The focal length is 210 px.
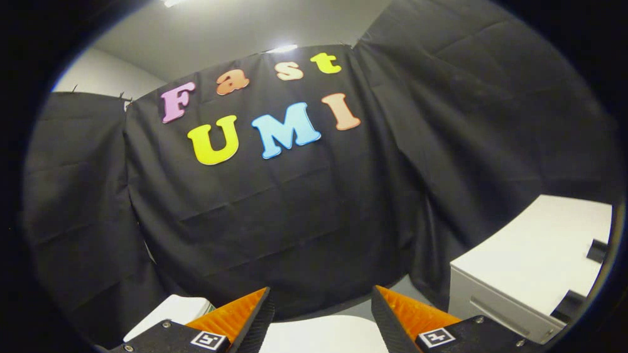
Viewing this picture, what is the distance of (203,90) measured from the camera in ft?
4.042

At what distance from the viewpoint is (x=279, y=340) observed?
378 millimetres

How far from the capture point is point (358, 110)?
1.269 m

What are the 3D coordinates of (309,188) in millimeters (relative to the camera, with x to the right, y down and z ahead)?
(-23, 78, 1152)

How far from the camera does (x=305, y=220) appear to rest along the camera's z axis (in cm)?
111.5

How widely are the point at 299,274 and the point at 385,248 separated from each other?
0.567m

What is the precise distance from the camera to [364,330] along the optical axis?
1.151ft

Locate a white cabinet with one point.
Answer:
(530, 271)

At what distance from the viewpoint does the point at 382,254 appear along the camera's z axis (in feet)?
3.781

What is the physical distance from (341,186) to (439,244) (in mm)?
680

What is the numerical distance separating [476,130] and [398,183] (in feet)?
2.004

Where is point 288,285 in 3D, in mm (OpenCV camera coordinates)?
(-159, 718, 1034)

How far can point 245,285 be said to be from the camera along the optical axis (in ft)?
3.254

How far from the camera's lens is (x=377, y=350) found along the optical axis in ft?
0.872

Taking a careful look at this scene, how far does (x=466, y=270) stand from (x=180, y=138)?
5.005 feet

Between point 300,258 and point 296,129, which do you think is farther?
point 296,129

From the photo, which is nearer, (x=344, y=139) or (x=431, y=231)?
(x=431, y=231)
